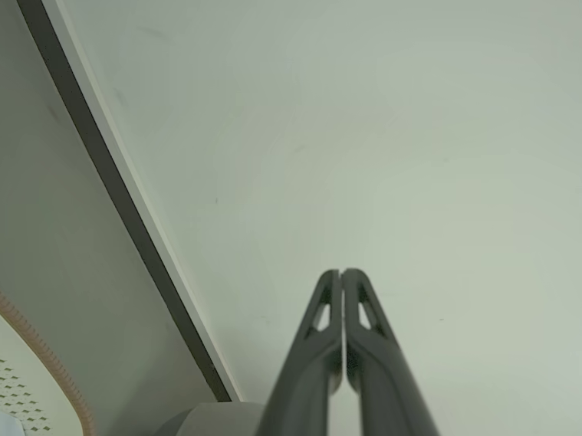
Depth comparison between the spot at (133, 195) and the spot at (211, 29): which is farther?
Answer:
spot at (133, 195)
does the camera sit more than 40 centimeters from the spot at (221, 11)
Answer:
yes
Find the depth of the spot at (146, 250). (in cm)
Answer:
79.2
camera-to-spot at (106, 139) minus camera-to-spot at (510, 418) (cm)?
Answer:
-16.0
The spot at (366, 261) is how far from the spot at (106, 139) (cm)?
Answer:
51.1
